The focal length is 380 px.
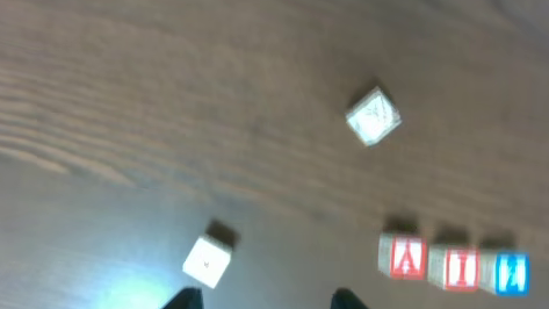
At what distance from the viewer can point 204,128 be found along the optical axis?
0.34 meters

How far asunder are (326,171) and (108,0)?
25.4 centimetres

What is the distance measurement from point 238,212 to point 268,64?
0.453ft

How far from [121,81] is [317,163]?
0.634ft

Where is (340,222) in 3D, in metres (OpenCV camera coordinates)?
(0.061, 0.063, 0.346)

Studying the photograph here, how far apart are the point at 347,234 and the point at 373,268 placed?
0.04m

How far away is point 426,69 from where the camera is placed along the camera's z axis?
0.36 metres

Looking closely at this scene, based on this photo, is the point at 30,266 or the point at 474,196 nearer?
the point at 30,266

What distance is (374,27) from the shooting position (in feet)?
1.19

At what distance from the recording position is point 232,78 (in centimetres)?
34.9

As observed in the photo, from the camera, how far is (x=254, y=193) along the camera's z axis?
0.34 metres

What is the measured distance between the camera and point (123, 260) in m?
0.33

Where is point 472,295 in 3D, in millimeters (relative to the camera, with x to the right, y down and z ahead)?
(187, 133, 351)

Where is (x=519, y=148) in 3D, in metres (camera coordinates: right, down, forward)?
(0.234, -0.006, 0.365)

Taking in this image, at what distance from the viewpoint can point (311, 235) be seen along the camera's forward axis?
0.34 metres

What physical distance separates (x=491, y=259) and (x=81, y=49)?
1.340ft

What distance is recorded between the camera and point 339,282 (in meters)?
0.34

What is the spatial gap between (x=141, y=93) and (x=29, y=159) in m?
0.12

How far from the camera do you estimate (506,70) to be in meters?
0.37

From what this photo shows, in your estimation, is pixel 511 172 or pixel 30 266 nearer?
pixel 30 266
